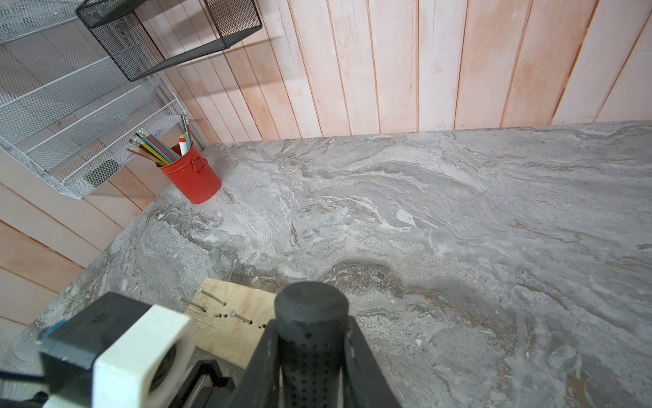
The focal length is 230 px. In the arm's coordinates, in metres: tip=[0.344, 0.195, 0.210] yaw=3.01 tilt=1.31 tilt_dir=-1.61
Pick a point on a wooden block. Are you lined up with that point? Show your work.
Wooden block: pixel (225, 336)
Where the gripper would land, going straight down: (314, 331)
Offset right in the image ≈ -0.168 m
Offset up in the image ≈ 0.066 m (measured parallel to the ground, though from here the point appears below the landing spot)
Image right, in the arm's axes = (cos(yaw), sin(yaw)) = (cos(3.01), sin(3.01)) = (-0.991, 0.131)
Image up, in the arm's axes = (-sin(yaw), cos(yaw)) = (-0.131, -0.991)
Move = offset right × image right + offset up × image up = -0.168 × (-0.991, 0.131) + 0.066 × (-0.131, -0.991) = (0.158, -0.087) m
Goal = tip + move = (0.344, 0.195) + (0.158, -0.087) = (0.502, 0.108) m
Length of the move = √(0.158² + (-0.087)²) = 0.180 m
Lined up (within 0.02 m)? 0.180 ≥ 0.02, so no
